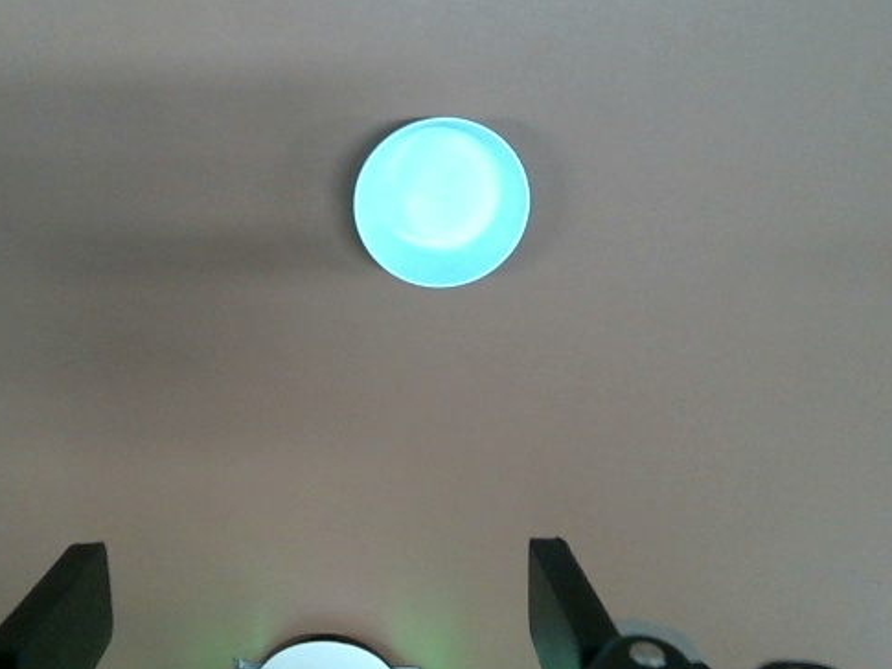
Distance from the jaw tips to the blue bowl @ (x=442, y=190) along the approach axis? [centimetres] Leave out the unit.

36.7

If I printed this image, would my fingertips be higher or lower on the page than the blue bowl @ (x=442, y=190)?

lower

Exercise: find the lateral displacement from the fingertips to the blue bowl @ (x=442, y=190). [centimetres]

right: 6.9

